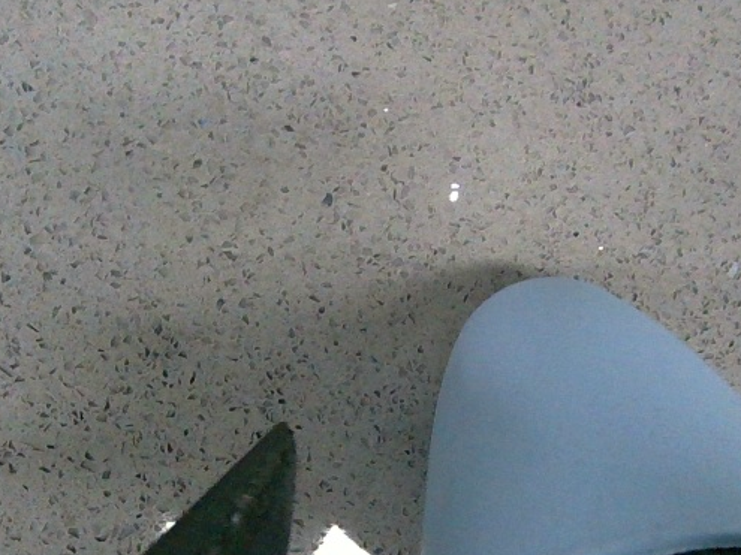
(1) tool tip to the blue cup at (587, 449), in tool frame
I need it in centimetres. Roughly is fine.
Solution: right by 2, up by 2, back by 1
